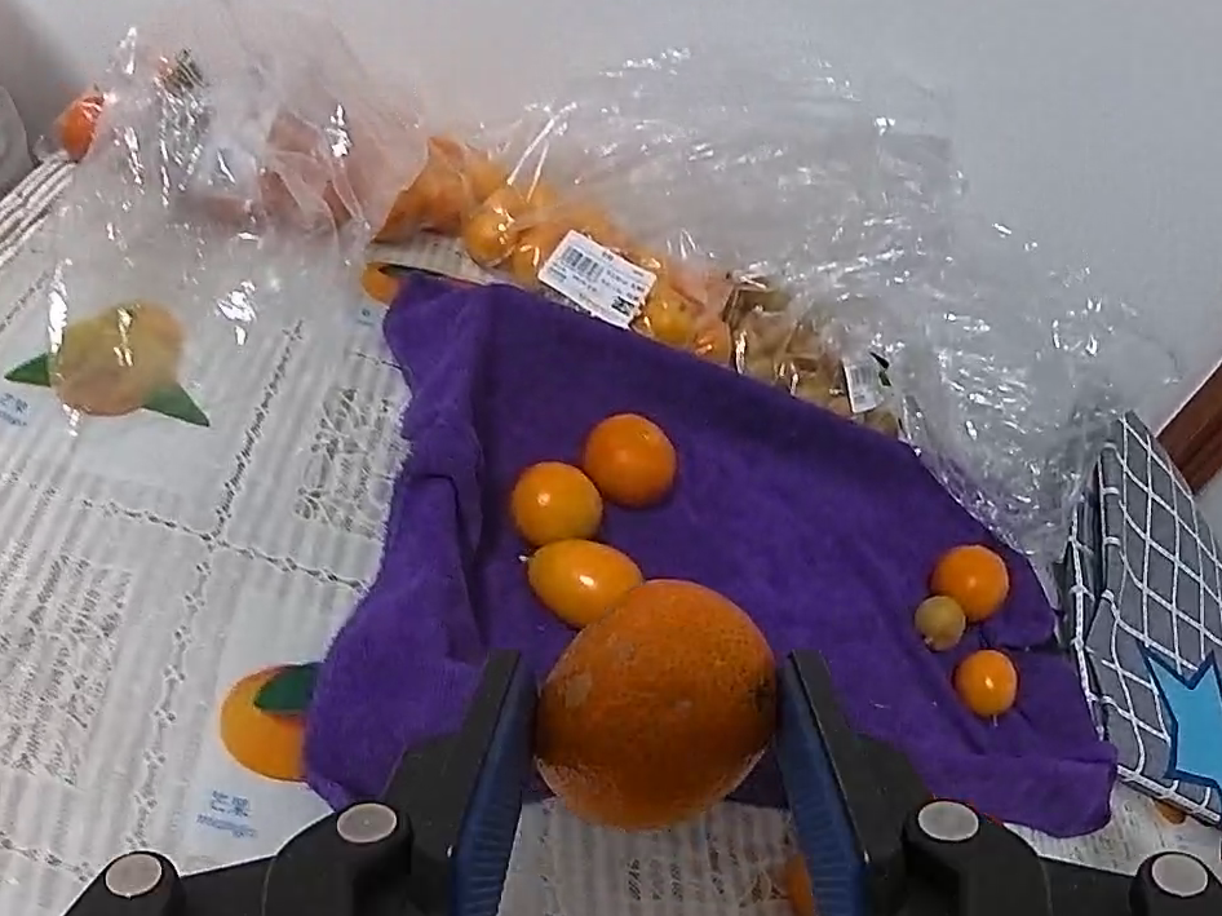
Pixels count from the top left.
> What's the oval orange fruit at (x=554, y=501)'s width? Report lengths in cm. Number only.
3.4
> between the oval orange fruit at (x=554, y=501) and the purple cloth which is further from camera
purple cloth
